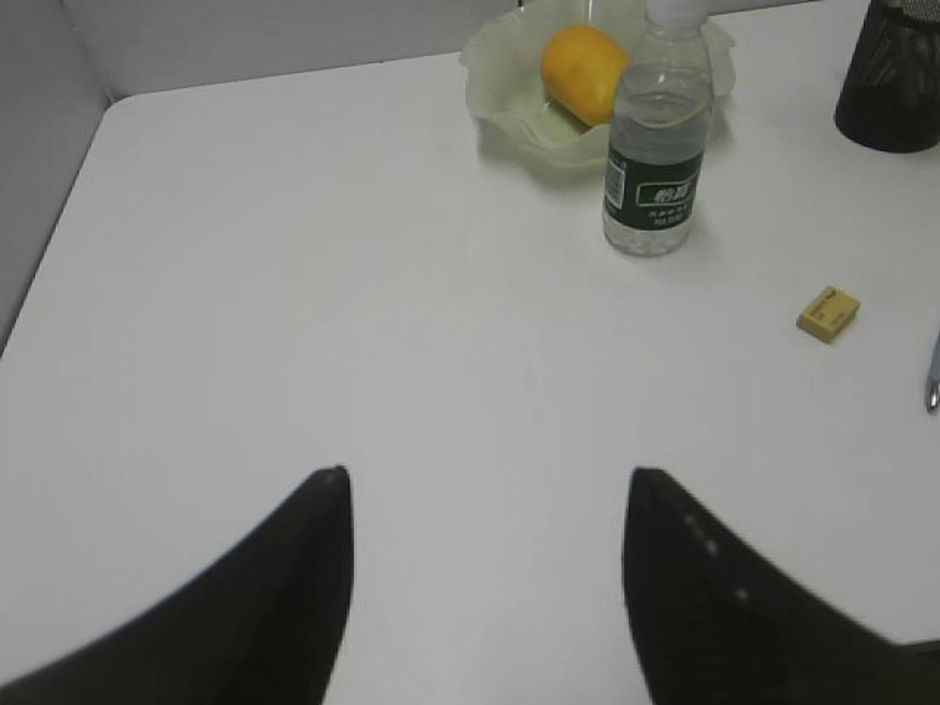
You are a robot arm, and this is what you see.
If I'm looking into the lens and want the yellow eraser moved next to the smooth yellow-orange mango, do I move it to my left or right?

Right.

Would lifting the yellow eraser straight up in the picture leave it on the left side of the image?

No.

